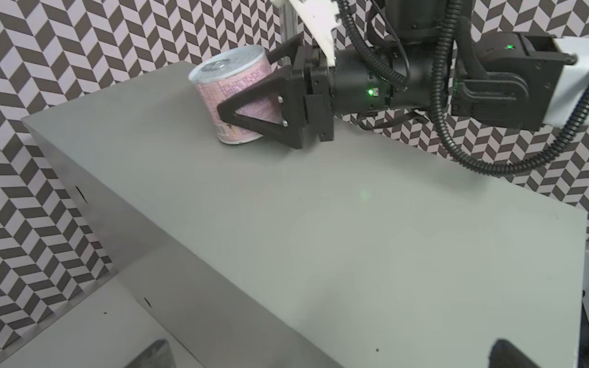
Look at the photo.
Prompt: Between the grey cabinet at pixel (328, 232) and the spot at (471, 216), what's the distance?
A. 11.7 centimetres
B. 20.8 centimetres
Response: A.

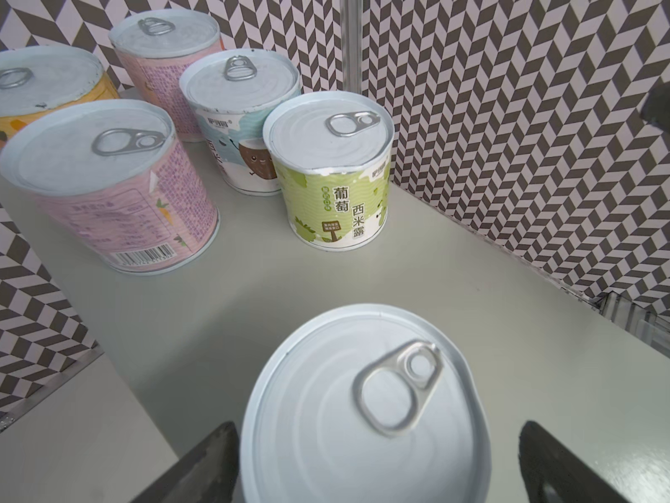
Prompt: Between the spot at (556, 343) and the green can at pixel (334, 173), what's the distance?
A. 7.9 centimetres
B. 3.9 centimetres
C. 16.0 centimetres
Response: C.

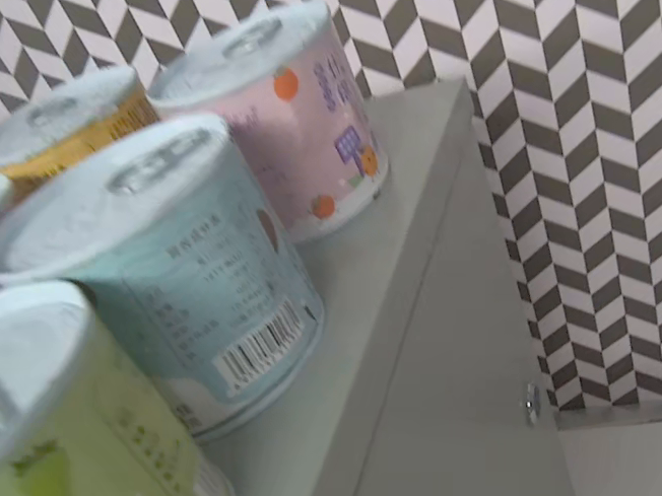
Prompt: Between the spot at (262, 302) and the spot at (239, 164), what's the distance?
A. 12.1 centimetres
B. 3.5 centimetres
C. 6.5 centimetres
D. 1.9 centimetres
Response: B.

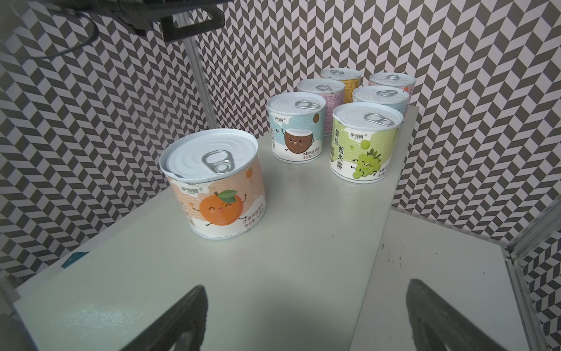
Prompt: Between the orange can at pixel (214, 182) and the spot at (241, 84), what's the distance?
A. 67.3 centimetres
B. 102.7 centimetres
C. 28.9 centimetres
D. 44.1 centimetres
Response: A.

